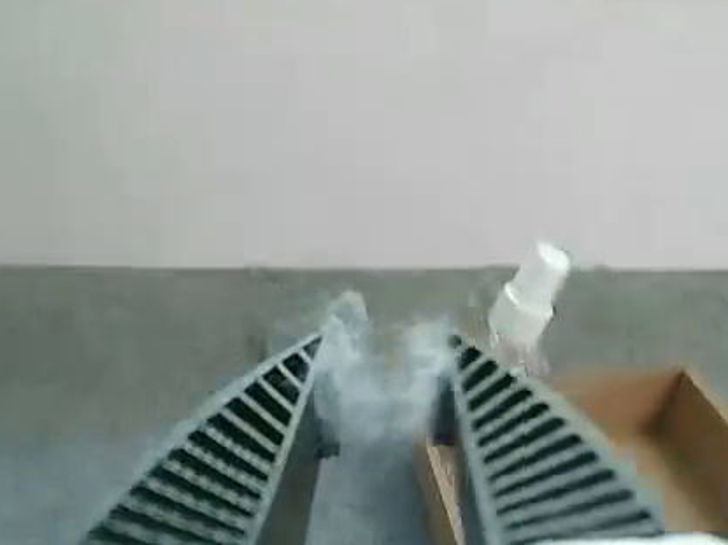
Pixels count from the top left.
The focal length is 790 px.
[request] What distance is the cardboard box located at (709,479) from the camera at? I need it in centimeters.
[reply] I'd say 39.7 cm.
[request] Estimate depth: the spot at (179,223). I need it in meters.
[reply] Roughly 0.529 m.
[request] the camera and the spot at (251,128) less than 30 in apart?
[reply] yes
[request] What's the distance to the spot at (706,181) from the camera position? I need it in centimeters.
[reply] 53.1 cm from the camera.
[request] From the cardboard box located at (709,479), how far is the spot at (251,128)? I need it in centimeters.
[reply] Around 32.4 cm, point to point.
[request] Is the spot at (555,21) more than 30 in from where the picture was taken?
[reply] no
